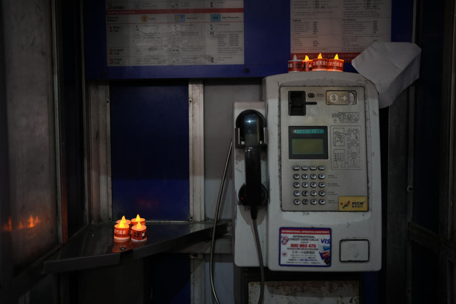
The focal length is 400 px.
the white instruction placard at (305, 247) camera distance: 85 cm
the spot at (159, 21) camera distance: 113 cm
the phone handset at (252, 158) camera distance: 84 cm
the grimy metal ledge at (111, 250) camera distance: 92 cm
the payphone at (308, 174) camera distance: 85 cm
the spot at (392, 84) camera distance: 102 cm
